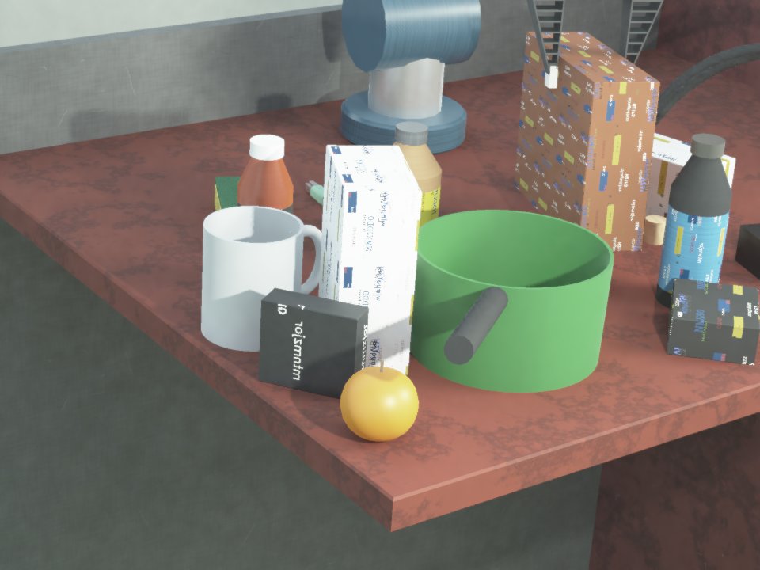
closest to lens, the box at pixel column 311, row 342 or the plug at pixel column 315, row 191 - The box
the box at pixel column 311, row 342–the plug at pixel column 315, row 191 distance - 1.4 ft
the point at column 145, row 58 depth estimate - 6.5 ft
the point at column 245, row 320 distance from lens - 5.0 ft
